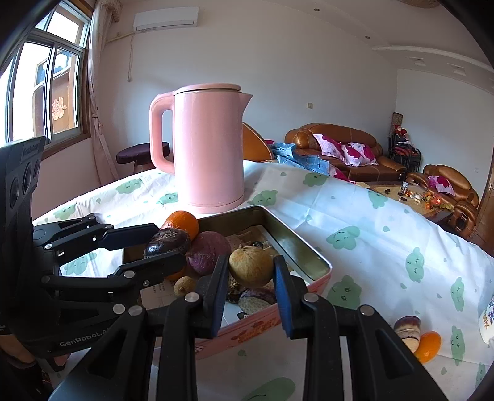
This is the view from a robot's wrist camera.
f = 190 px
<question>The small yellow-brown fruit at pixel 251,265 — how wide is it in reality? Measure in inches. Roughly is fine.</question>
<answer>about 1 inch</answer>
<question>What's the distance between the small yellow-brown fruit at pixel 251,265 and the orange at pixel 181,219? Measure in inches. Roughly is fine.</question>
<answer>about 5 inches</answer>
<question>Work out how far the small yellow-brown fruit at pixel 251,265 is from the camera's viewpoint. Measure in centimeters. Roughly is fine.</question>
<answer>about 11 centimeters</answer>
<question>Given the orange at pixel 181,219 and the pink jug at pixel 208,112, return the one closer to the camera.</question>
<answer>the orange</answer>
